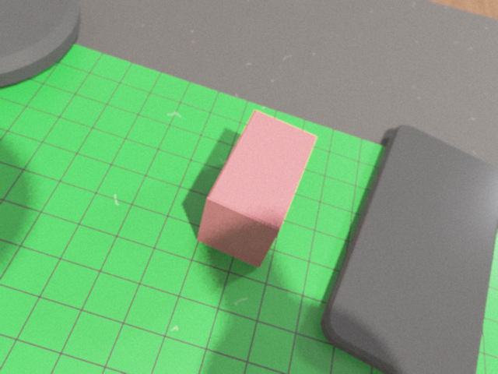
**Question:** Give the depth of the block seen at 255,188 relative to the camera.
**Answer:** I'd say 18.5 centimeters.

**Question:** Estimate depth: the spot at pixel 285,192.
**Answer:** Roughly 18.7 centimeters from the viewpoint.

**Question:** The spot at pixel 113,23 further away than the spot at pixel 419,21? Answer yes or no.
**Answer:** No.

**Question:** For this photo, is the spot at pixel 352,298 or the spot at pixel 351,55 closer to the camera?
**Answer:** The spot at pixel 352,298 is closer.

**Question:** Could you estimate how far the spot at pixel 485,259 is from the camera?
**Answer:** 22.7 centimeters, roughly.

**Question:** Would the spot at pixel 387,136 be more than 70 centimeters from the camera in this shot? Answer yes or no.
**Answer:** No.

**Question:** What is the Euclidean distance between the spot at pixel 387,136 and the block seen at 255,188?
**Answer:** About 12.5 centimeters apart.

